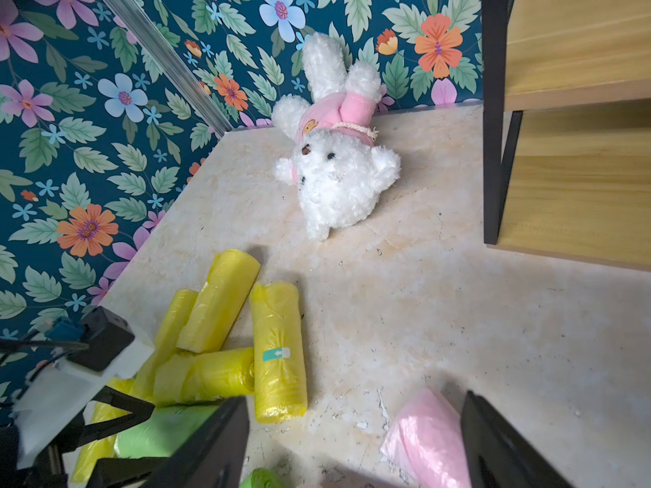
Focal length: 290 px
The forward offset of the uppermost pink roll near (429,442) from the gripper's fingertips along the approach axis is 6.7 cm.
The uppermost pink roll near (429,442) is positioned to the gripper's right.
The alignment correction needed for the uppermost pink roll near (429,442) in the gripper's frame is 5.5 cm to the right and 12.3 cm down.
